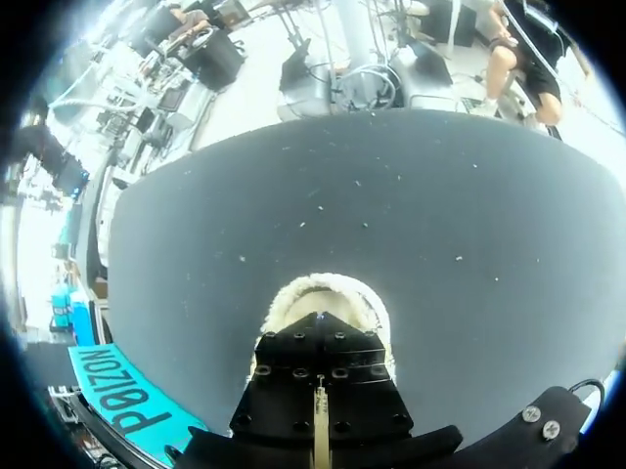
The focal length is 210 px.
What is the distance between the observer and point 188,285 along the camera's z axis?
189 mm

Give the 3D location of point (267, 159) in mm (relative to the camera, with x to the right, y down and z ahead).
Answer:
(-48, -76, 179)

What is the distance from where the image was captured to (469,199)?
125 millimetres

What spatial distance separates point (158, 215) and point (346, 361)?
296 mm

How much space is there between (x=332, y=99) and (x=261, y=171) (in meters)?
0.808

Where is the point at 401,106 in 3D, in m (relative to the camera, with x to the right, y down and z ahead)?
(0.369, -0.600, 0.729)

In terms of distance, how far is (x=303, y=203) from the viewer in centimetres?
16.2

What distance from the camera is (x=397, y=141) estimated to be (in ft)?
0.483

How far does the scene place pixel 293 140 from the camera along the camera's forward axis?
0.573ft

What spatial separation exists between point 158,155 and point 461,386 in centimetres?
229.4

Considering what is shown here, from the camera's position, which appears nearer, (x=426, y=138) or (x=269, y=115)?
(x=426, y=138)

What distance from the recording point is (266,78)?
1.256 metres

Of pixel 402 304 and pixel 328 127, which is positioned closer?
pixel 402 304

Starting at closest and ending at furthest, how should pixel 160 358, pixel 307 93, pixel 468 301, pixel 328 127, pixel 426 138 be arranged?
1. pixel 468 301
2. pixel 426 138
3. pixel 328 127
4. pixel 160 358
5. pixel 307 93

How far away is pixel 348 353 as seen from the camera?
2.82 inches

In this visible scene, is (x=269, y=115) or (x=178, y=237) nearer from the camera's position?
(x=178, y=237)

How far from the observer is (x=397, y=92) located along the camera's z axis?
0.681 metres

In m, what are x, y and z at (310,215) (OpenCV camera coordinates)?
(-0.006, -0.020, 0.159)

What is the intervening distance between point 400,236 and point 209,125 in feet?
5.882

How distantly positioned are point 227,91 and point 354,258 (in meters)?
2.037

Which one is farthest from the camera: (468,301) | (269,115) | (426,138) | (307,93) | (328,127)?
(269,115)

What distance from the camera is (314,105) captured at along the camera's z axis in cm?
73.5

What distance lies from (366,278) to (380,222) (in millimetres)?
41
